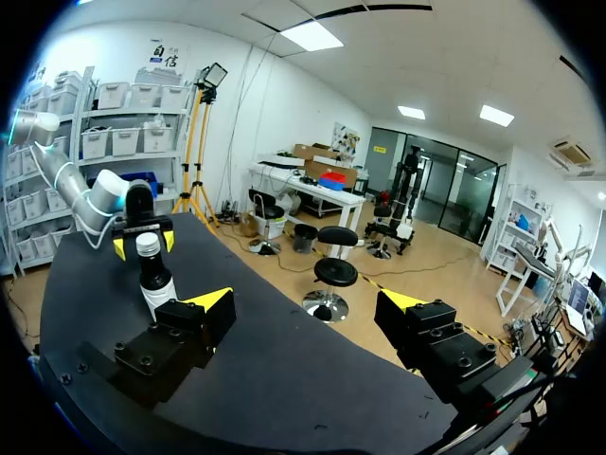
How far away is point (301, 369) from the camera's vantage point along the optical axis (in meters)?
0.289

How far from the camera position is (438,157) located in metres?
3.818

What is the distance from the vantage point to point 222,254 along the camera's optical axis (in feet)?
1.924

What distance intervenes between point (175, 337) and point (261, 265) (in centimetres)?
184.4

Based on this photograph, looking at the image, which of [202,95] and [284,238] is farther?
[284,238]

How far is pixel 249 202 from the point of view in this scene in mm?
2899

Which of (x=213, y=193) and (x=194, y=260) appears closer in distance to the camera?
(x=194, y=260)

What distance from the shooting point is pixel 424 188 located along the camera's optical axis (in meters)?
4.212

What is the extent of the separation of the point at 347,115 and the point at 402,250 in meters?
3.016

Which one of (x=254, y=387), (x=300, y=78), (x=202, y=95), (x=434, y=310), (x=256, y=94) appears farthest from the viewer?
(x=300, y=78)

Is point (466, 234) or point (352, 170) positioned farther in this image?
point (466, 234)

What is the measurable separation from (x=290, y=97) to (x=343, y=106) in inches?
57.89

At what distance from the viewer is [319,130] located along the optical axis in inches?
132.24

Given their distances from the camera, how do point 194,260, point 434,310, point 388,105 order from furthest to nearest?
point 388,105
point 194,260
point 434,310

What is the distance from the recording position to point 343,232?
1.437 meters

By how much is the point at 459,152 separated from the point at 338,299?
14.507 feet

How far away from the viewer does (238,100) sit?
2.064 m

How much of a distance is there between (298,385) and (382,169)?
17.288 feet

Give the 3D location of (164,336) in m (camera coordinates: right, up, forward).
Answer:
(-0.064, -0.049, 0.061)

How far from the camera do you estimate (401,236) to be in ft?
8.149

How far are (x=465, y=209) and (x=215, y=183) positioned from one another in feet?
16.629

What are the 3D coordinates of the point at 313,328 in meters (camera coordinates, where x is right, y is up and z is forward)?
(0.012, -0.220, 0.390)

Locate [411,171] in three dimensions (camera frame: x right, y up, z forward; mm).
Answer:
(1405, 747, 2390)
